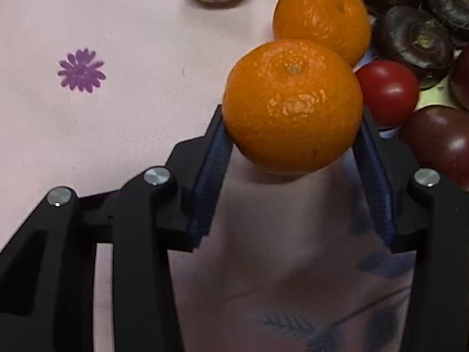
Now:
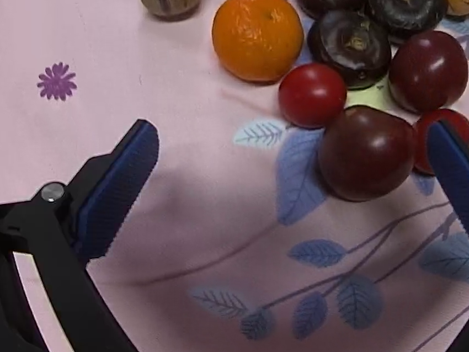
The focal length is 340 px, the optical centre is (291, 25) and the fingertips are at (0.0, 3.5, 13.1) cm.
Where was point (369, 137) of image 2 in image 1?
[450, 139]
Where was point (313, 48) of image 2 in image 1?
[378, 45]
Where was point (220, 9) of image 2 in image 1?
out of view
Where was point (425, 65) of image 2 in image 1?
out of view
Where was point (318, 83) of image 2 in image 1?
[391, 81]
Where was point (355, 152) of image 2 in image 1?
[440, 154]
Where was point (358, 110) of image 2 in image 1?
[438, 110]
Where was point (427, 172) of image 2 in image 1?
out of view
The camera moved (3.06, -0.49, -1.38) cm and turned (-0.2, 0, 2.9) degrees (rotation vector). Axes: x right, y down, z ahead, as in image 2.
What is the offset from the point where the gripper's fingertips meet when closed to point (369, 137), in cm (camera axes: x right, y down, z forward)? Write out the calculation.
Match in image 1: (450, 139)
Lens distortion: too large to triangulate
Depth ~ 11.8 cm
Right of the camera ~ 2.9 cm
Down from the camera ~ 4.1 cm
From the fingertips = (right, down, depth) - fingertips = (2.9, 4.1, 11.8) - (0.0, 3.5, 13.1) = (2.9, 0.6, -1.3) cm
Would closing now pinch that exact spot? maybe
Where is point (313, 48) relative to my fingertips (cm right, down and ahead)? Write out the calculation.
Match in image 1: (378, 45)
Lens distortion: small
Corrected for the turn = (378, 45) rotated by (0.2, 0, -2.9) degrees = (379, 39)
Disparity in x = 379 - 313 = 66 px
Pixels from centre = 379 - 291 = 88 px
Depth = (focal length * move right - pixels from centre * move ahead) / disparity = (340 * 3.06 - 88 * (-1.38)) / 66 = (1040.4 - (-121.44)) / 66 = 1161.84 / 66 = 17.6 cm
Right of the camera = (x - centre x) * depth / focal length = (313 - 291) * 17.6 / 340 = 1.1 cm
Down from the camera = (y - centre y) * depth / focal length = (48 - 25) * 17.6 / 340 = 1.2 cm
From the fingertips = (right, down, depth) - fingertips = (1.1, 1.2, 17.6) - (0.0, 3.5, 13.1) = (1.1, -2.3, 4.5) cm
Would closing now pinch that exact spot? no
